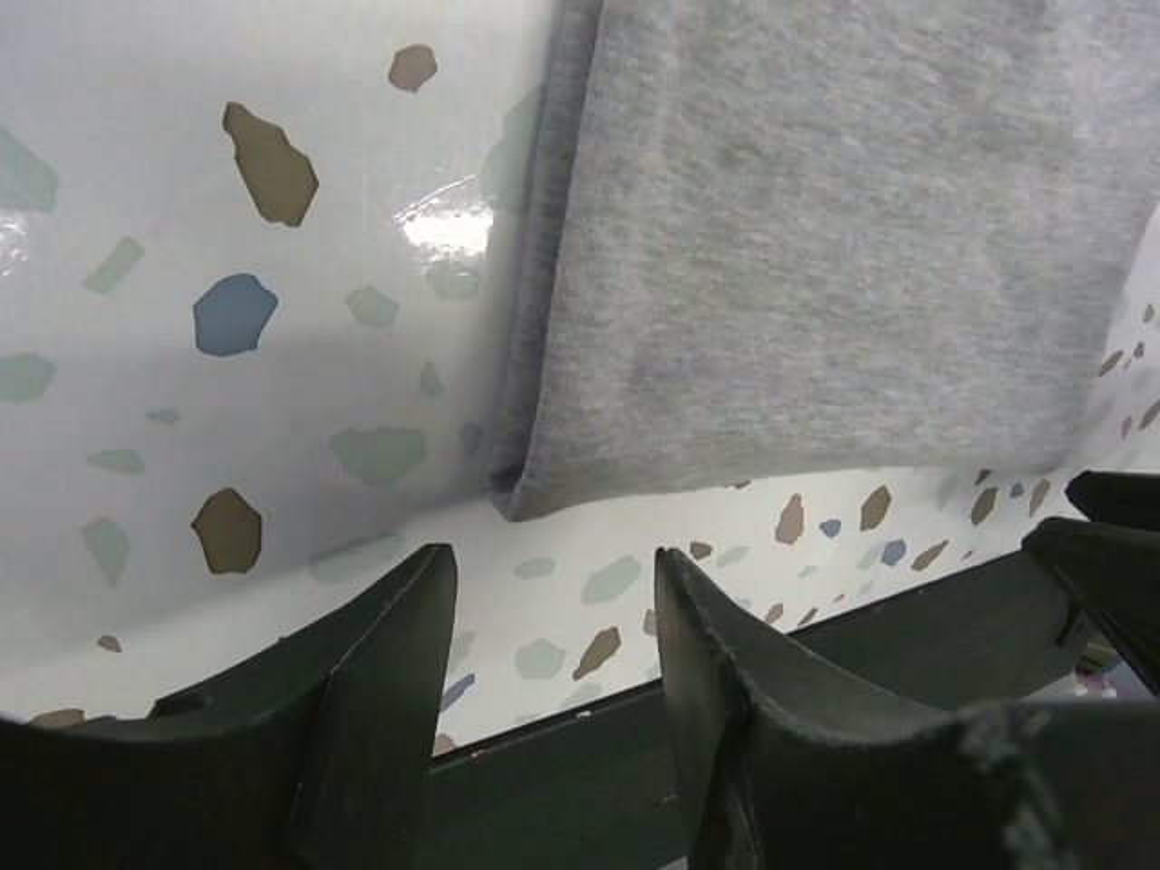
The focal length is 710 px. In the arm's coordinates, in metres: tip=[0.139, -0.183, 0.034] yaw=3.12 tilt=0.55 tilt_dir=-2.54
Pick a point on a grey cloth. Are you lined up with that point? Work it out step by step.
Grey cloth: pixel (836, 234)
Where the gripper would land: (523, 516)
Error right in the picture ≈ 0.084 m
Error up in the picture ≈ 0.054 m
Picture right, in the arm's axes = (cos(yaw), sin(yaw)) = (cos(3.12), sin(3.12)) = (-1.000, 0.022)
Picture up, in the arm's axes = (-sin(yaw), cos(yaw)) = (-0.022, -1.000)
Move = error right · picture right + error up · picture up = 0.084 · (-1.000, 0.022) + 0.054 · (-0.022, -1.000) = (-0.085, -0.052) m
Target = tip + move = (0.139, -0.183) + (-0.085, -0.052) = (0.054, -0.235) m
Length of the move = √((-0.085)² + (-0.052)²) = 0.100 m
Lined up (within 0.02 m)? 0.100 ≥ 0.02, so no
